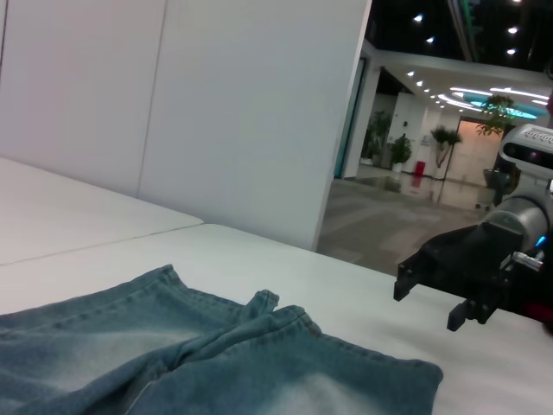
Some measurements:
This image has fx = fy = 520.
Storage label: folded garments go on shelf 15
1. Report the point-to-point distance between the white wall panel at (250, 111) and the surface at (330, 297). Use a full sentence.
Measured in 3D, the distance from the white wall panel at (250, 111) to the surface at (330, 297) is 43.1 centimetres.
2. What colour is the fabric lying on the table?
Faded blue
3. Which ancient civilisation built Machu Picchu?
The Inca
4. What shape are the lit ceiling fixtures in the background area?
Some are small round spots, and others are long curved strips.
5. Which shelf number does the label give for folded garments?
The label gives shelf 15.
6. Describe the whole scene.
A piece of denim clothing lies crumpled on a white table, with pale panels standing behind it. A robot arm with a dark gripper reaches in from the right. Beyond it is a large indoor space with potted plants and bright ceiling lights.
